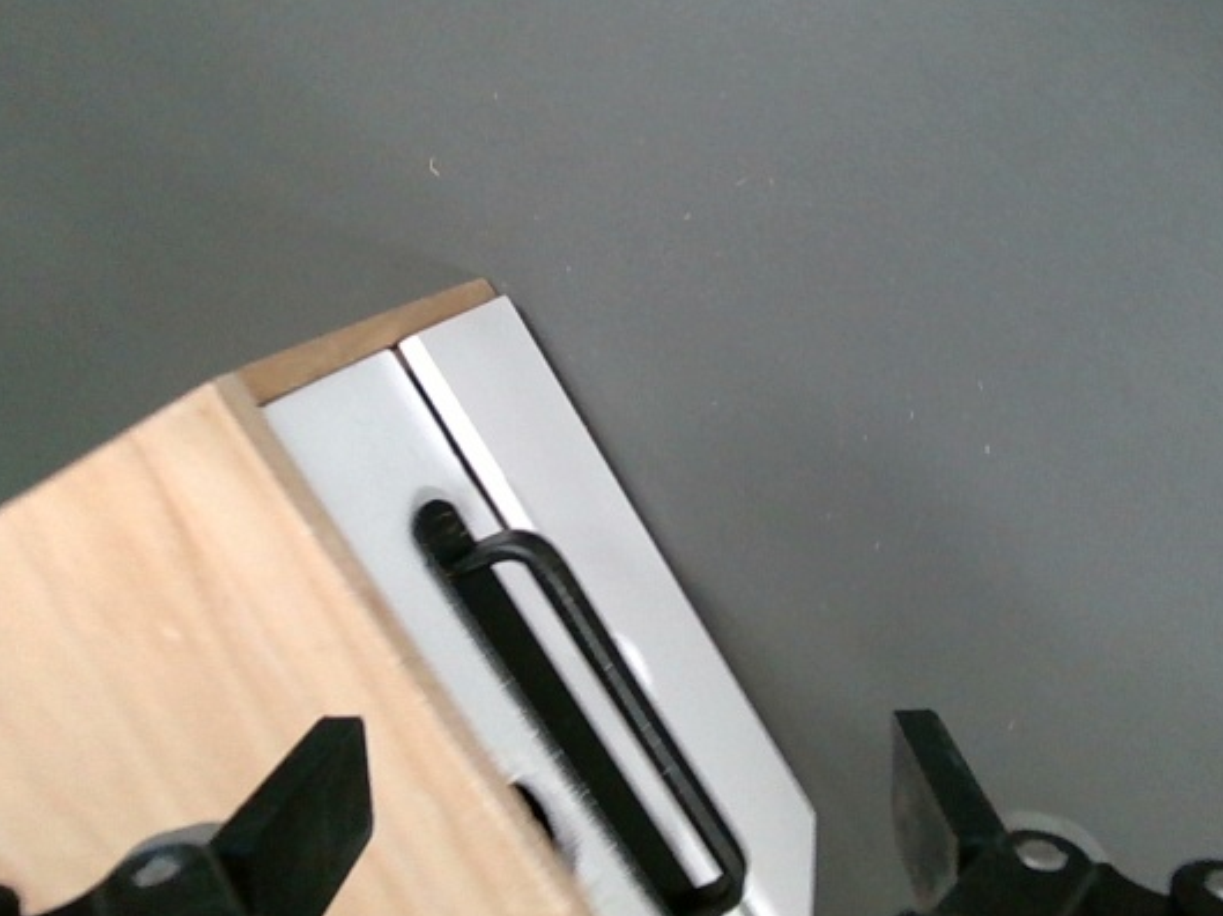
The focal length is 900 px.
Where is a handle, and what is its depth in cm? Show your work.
Position in the image: (694, 907)
Edge pixels: (481, 539), (729, 910)
Size in pixels = √((729 − 481)² + (910 − 539)²) = 446 px
Actual size ≈ 16.4 cm
Distance = focal length × actual size ÷ size in pixels = 900 × 16.4 ÷ 446 = 33.1 cm
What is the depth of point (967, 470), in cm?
43.2
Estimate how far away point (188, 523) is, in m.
0.254
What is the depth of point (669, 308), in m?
0.430
